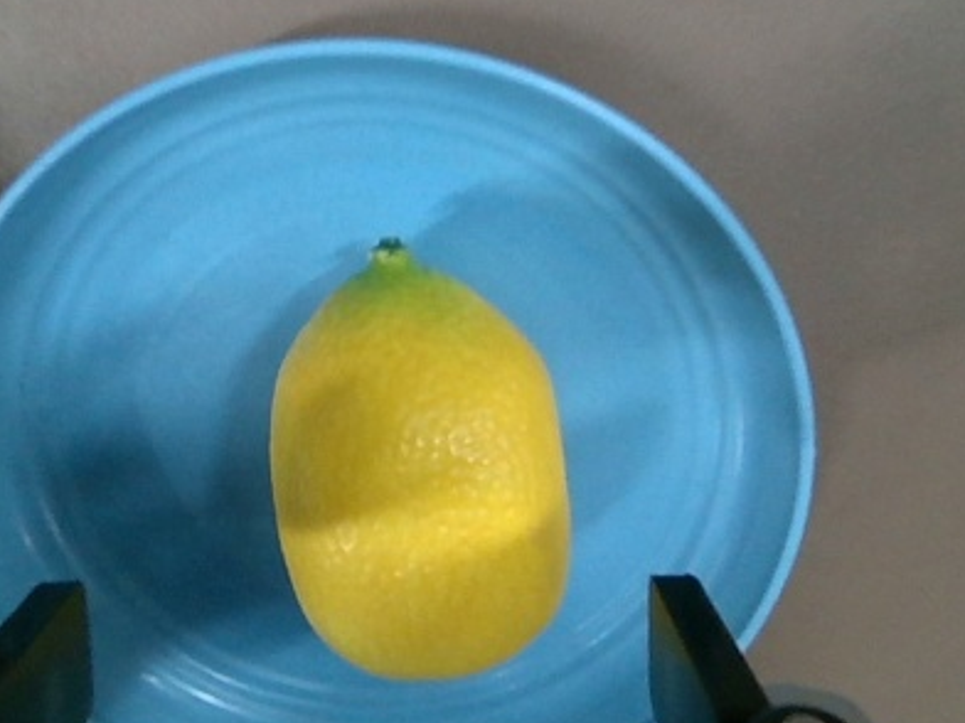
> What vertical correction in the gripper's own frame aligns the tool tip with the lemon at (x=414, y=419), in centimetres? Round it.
It's 3 cm up.
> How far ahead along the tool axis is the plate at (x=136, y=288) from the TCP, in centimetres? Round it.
5 cm from the fingertips.
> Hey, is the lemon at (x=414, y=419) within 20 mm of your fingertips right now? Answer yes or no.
no
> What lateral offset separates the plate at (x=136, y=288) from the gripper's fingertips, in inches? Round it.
Just about 2 in to the left.
